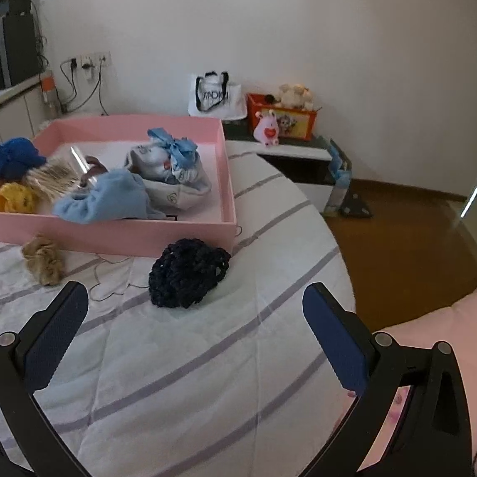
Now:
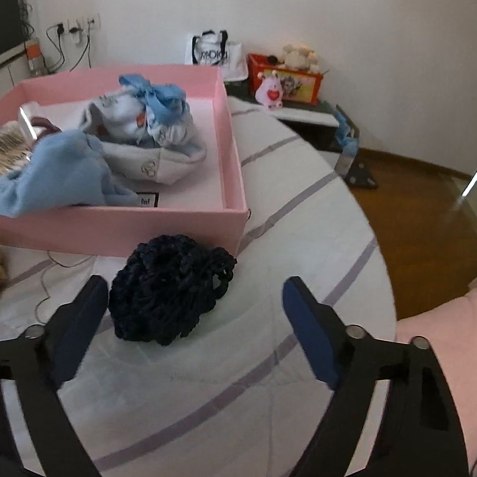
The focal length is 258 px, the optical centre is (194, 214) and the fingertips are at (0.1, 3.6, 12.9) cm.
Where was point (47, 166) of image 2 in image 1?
[111, 191]
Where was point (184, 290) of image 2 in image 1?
[198, 271]
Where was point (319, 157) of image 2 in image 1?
[297, 190]
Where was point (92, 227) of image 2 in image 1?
[135, 234]
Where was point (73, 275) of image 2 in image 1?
[118, 268]
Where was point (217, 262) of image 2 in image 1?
[218, 255]
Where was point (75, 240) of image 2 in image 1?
[120, 244]
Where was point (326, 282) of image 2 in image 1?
[294, 275]
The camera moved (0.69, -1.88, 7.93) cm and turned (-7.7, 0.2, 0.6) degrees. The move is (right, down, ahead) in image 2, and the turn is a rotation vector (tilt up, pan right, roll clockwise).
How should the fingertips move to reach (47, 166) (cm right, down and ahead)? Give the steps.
Same point in image 1: (111, 191)
Lens distortion: too large to triangulate
Depth by eye ≈ 11.2 cm
Right of the camera ≈ -7.4 cm
Down from the camera ≈ -2.4 cm
From the fingertips = (right, down, depth) - fingertips = (-7.4, -2.4, 11.2) - (0.1, 3.6, 12.9) = (-7.5, -6.0, -1.7) cm
Between the fingers? no
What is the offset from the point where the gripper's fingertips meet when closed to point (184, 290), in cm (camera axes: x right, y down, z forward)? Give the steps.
Same point in image 1: (198, 271)
Lens distortion: small
Corrected for the turn = (198, 271) rotated by (7.7, -0.2, -0.6) degrees = (197, 235)
Shift in y = 235 - 290 = -55 px
Pixels from centre = 235 - 214 = 21 px
Depth = (focal length × move down - pixels from centre × move ahead) / shift = (258 × (-1.88) - 21 × 7.93) / (-55) = (-485.04 - 166.53) / (-55) = -651.57 / (-55) = 11.8 cm
Right of the camera = (x - centre x) × depth / focal length = (184 - 194) × 11.8 / 258 = -0.5 cm
Down from the camera = (y - centre y) × depth / focal length = (290 - 214) × 11.8 / 258 = 3.5 cm
From the fingertips = (right, down, depth) - fingertips = (-0.5, 3.5, 11.8) - (0.1, 3.6, 12.9) = (-0.6, -0.1, -1.1) cm
Between the fingers? yes
